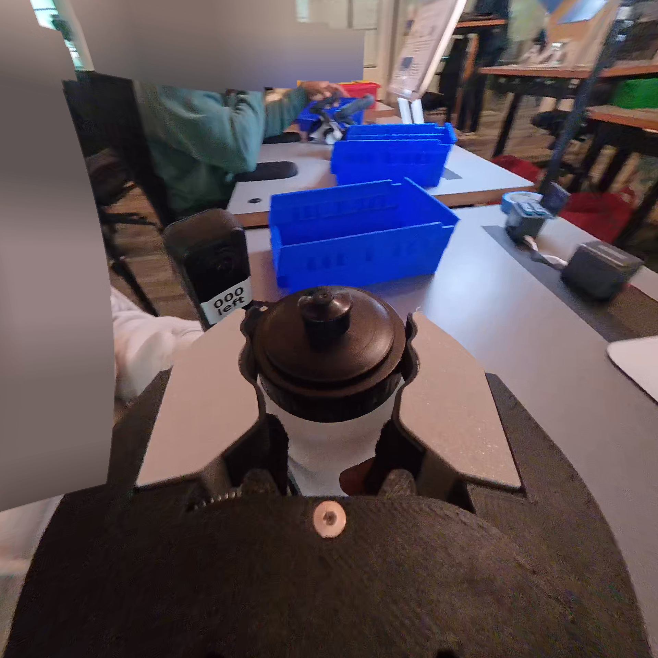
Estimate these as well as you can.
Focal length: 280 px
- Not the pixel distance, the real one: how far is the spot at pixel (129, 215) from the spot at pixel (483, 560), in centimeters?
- It comes to 309.7 centimeters.
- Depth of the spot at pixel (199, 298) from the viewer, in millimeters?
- Looks like 178 millimeters.
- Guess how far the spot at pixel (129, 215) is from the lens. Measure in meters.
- Its depth is about 2.387 meters.
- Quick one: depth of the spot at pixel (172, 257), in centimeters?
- That's 15.1 centimeters.
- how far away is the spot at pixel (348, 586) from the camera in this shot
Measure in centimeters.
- The depth is 4.2 centimeters.
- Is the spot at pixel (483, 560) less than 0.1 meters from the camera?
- Yes.
